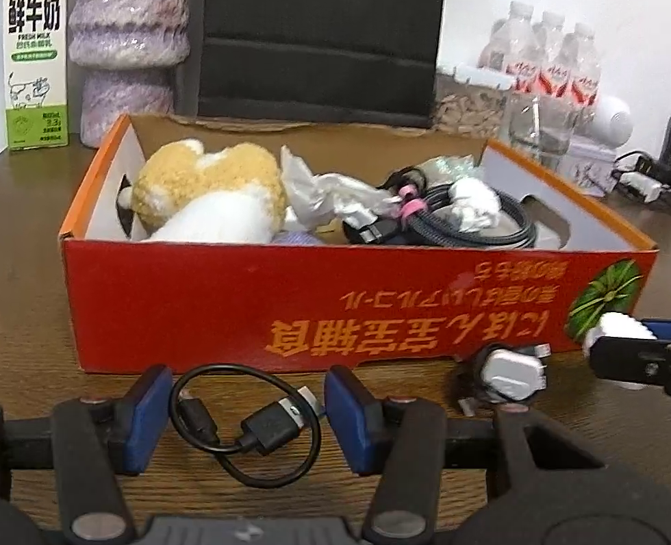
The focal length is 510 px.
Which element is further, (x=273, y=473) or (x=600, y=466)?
(x=273, y=473)

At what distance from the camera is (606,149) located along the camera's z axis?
0.623 m

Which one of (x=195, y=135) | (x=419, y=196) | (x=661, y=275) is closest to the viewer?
(x=419, y=196)

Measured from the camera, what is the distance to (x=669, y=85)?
73.6 centimetres

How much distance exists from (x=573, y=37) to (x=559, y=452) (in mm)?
746

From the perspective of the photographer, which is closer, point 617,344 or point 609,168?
point 617,344

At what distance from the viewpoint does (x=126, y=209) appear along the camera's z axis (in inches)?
11.53

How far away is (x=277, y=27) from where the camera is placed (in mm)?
482

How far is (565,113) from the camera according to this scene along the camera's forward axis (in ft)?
2.107

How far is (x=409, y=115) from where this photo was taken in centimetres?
55.1

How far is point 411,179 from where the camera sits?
34.1 centimetres

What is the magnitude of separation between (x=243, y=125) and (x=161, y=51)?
0.159 metres

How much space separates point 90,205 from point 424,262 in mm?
154

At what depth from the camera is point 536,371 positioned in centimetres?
22.8

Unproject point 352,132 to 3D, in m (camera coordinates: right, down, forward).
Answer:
(0.016, -0.118, 0.422)

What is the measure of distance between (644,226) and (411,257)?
19.62 inches

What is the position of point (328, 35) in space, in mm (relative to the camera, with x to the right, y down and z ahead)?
(-1, -247, 497)
